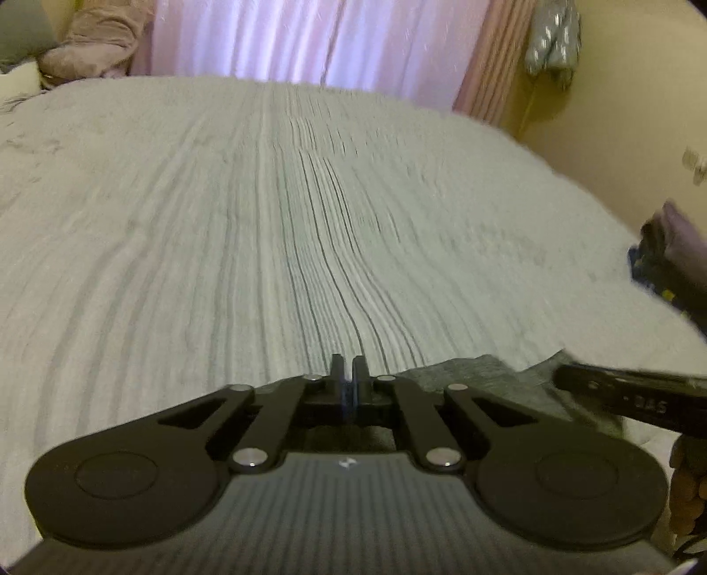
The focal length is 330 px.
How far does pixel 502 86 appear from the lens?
5.245ft

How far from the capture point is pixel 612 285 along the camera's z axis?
0.432 meters

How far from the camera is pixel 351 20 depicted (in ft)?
4.336

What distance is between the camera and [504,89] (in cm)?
160.7

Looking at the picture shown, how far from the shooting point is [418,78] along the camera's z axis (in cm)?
157.8

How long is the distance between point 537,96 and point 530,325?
216.2 centimetres

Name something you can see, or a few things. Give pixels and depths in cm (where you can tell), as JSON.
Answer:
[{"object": "folded dark grey-green garment", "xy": [477, 376]}, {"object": "grey-white striped bedspread", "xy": [309, 220], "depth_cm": 34.4}]

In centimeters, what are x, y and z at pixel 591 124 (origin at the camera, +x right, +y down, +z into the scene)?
(147.9, -100.2, 140.5)

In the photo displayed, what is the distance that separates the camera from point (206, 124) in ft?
1.770

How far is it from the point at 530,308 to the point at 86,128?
799 millimetres

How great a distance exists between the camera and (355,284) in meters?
0.278

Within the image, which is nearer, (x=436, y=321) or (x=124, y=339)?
(x=124, y=339)

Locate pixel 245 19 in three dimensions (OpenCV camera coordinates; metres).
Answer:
(-0.508, -1.379, 1.214)

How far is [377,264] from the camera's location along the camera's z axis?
309 mm

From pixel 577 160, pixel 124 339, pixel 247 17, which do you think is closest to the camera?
pixel 124 339

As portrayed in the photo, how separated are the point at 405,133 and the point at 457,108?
4.175 ft

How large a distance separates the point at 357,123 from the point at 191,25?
1.303 metres

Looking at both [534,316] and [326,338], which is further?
[534,316]
